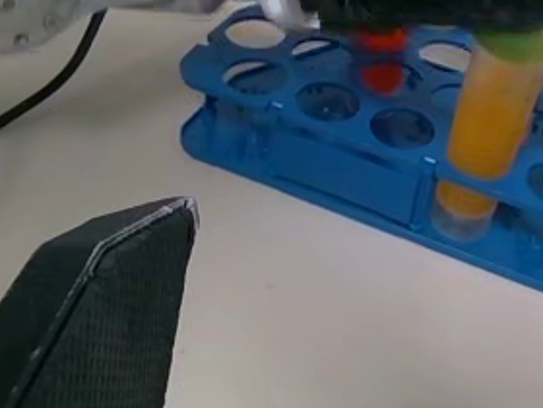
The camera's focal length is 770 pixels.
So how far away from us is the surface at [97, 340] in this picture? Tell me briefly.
The depth at the surface at [97, 340] is 74 millimetres.

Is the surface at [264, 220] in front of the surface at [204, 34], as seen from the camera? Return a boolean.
true

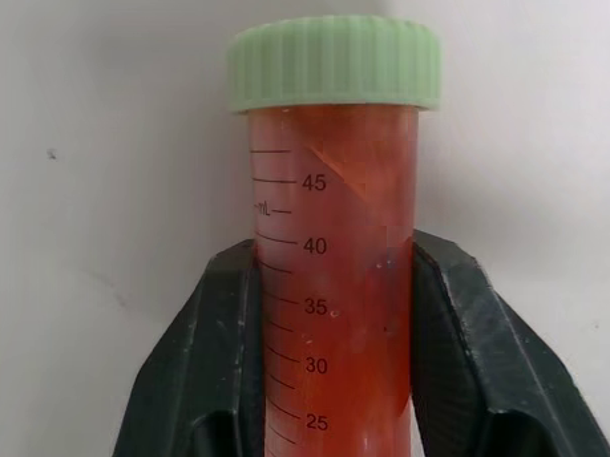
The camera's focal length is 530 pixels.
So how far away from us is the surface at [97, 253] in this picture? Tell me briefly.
The depth at the surface at [97, 253] is 105 millimetres.

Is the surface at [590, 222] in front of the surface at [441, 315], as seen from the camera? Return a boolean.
false

